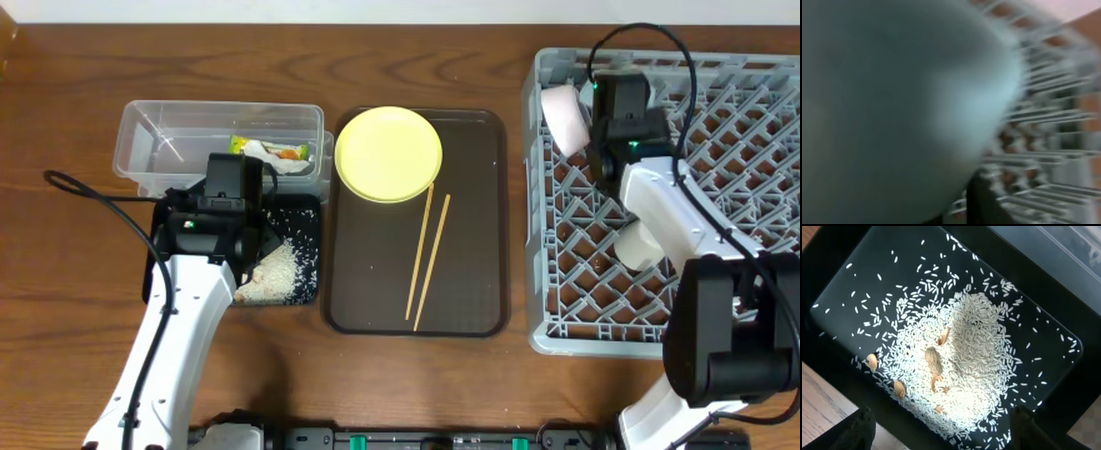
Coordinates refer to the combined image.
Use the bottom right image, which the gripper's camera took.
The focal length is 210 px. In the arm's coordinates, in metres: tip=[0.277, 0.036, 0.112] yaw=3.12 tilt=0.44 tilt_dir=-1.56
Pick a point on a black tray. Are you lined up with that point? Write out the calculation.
Black tray: pixel (808, 284)
Going straight down, the gripper lands at: (940, 375)
Error right in the image ≈ -0.127 m
Error up in the image ≈ 0.086 m
Image right, in the arm's axes = (cos(yaw), sin(yaw)) = (cos(3.12), sin(3.12)) = (-1.000, 0.022)
Image up, in the arm's axes = (-sin(yaw), cos(yaw)) = (-0.022, -1.000)
Move = error right × image right + error up × image up = -0.127 × (-1.000, 0.022) + 0.086 × (-0.022, -1.000) = (0.125, -0.089) m
New position = tip + move = (0.277, 0.036) + (0.125, -0.089) = (0.402, -0.053) m
Length of the move = √(0.125² + (-0.089)²) = 0.153 m
Lined up (within 0.02 m)? 0.153 ≥ 0.02, so no
